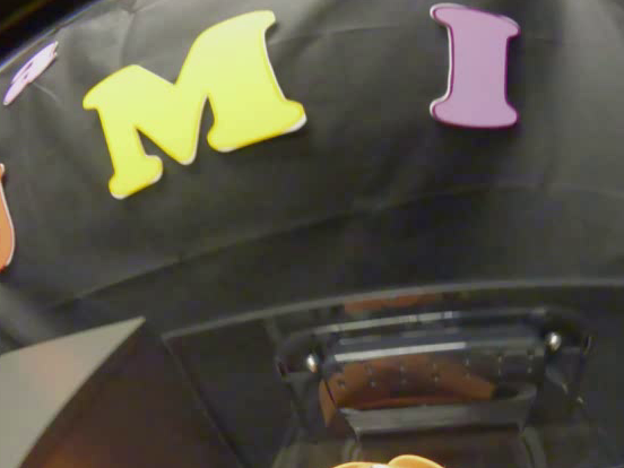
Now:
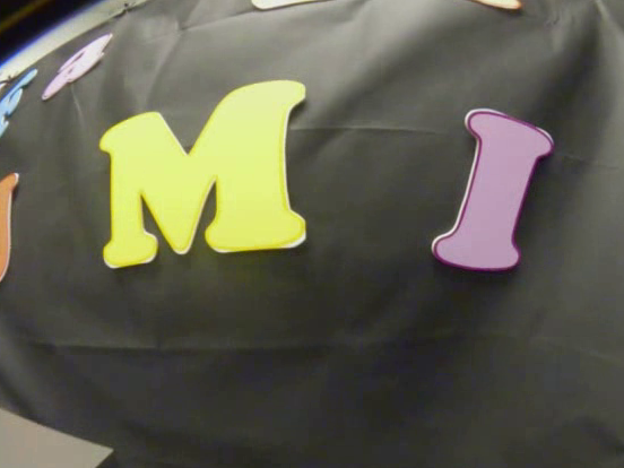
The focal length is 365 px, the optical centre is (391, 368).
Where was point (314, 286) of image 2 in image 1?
[324, 162]
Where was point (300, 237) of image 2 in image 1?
[301, 120]
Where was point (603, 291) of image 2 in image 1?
[604, 140]
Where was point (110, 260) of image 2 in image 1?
[117, 192]
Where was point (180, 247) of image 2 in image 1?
[185, 157]
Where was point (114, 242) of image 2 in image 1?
[118, 174]
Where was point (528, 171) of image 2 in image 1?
[503, 48]
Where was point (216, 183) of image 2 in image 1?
[209, 98]
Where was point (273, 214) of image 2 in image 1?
[270, 106]
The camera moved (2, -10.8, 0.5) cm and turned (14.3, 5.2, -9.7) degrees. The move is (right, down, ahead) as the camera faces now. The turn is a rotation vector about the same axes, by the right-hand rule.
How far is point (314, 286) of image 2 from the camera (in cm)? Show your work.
Match in image 1: (324, 162)
Lens distortion: too large to triangulate
Depth ~ 52.5 cm
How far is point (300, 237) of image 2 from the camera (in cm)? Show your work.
Match in image 1: (301, 120)
Lens distortion: too large to triangulate
Depth ~ 46.6 cm
